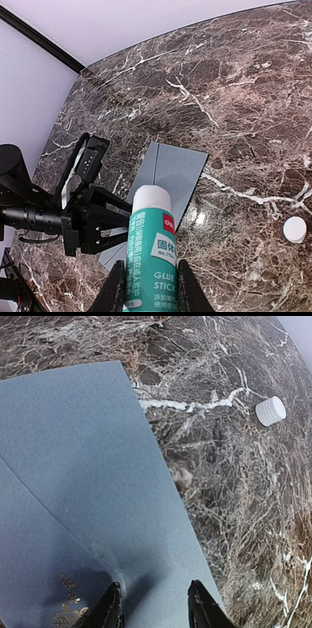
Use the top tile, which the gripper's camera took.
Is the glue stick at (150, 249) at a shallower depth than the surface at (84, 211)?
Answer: Yes.
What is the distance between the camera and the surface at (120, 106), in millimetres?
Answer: Measured from the camera, the surface at (120, 106) is 476 mm away.
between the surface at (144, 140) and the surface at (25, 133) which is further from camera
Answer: Checking the surface at (144, 140) against the surface at (25, 133), the farther from the camera turns out to be the surface at (25, 133).
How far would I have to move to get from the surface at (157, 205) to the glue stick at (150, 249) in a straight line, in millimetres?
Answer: The straight-line distance between the surface at (157, 205) and the glue stick at (150, 249) is 27 mm.
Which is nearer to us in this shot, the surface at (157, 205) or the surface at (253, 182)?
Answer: Of the surface at (157, 205) and the surface at (253, 182), the lower depth value goes to the surface at (157, 205).
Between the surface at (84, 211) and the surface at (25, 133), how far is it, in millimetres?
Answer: The distance from the surface at (25, 133) to the surface at (84, 211) is 572 mm.
